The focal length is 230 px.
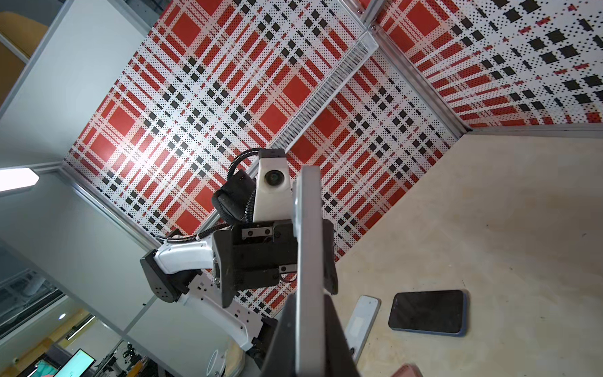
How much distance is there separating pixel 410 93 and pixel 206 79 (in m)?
0.676

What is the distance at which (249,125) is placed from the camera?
0.768 metres

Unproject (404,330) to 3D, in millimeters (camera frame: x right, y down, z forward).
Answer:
(190, 243, 428)

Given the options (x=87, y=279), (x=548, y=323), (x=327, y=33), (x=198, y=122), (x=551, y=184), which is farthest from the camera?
(x=87, y=279)

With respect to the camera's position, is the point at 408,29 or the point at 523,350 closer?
the point at 523,350

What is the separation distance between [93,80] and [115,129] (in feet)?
0.574

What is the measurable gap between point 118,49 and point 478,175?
3.718ft

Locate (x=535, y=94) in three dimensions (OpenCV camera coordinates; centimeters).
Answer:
(50.4, -19.0, 47.9)

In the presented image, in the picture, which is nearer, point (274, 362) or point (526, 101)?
point (274, 362)

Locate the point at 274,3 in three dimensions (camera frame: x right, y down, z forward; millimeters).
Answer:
(-82, -541, 688)

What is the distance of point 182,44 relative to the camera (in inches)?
28.15

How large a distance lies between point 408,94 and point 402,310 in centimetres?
61.3

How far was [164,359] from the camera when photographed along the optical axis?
3.334 feet

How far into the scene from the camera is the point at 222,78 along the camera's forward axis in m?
0.737

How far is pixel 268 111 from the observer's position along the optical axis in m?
0.757

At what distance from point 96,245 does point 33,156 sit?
368mm

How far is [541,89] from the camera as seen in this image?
0.459 meters

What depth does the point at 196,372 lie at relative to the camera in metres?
1.030

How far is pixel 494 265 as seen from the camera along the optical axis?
1.251 feet

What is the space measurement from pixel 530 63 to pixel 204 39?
836 millimetres

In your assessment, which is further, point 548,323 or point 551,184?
point 551,184

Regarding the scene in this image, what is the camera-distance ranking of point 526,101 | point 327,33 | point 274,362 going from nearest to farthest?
1. point 274,362
2. point 526,101
3. point 327,33

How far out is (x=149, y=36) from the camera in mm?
710
